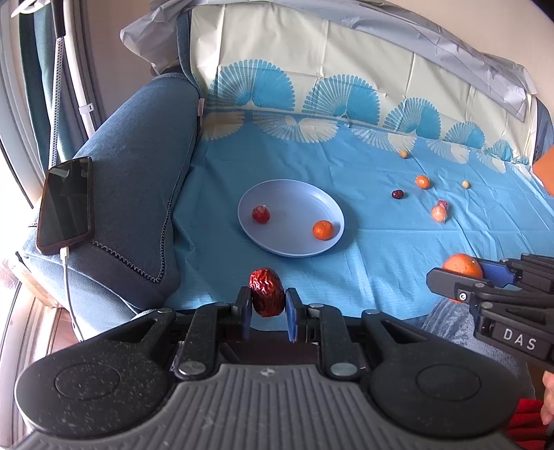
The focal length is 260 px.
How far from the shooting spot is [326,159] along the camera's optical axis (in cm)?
65.0

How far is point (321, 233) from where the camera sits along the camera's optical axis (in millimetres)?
448

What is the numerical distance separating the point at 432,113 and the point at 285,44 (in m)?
0.592

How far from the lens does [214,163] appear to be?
1.948ft

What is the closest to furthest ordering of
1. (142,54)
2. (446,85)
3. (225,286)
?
(225,286) → (142,54) → (446,85)

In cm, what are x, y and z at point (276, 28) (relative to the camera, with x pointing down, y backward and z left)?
(-58.9, -57.7, -1.9)

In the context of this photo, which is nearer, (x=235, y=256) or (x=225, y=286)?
(x=225, y=286)

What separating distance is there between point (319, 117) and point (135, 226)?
66.8cm

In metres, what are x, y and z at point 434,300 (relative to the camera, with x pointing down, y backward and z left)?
(0.124, -0.384, -0.296)

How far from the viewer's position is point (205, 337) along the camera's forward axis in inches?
2.97

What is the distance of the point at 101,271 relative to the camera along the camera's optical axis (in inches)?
9.32

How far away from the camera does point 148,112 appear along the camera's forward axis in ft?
1.491

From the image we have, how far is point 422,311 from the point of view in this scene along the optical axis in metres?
0.373

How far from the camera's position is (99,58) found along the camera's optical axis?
68.1 centimetres

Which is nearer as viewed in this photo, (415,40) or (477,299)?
(477,299)

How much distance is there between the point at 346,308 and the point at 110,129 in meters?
0.511

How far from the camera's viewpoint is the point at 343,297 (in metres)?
0.386

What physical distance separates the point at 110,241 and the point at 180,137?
1.146 ft

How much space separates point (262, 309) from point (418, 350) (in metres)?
0.094

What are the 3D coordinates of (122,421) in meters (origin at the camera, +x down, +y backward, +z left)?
(0.040, -0.036, 0.031)

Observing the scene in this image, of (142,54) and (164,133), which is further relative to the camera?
(142,54)

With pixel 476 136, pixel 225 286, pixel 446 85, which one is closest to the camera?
pixel 225 286

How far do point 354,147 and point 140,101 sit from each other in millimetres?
592
